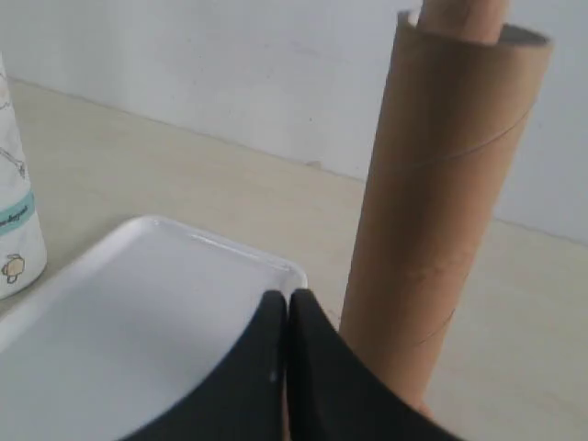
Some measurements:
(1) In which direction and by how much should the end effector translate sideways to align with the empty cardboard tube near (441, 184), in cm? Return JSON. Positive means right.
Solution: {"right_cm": 5.2}
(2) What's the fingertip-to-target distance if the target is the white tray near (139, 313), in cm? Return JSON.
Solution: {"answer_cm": 28.0}
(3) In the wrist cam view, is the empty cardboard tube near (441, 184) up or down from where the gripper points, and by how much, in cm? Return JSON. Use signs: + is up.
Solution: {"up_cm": 2.4}
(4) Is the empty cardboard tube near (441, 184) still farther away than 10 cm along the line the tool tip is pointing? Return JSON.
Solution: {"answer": false}
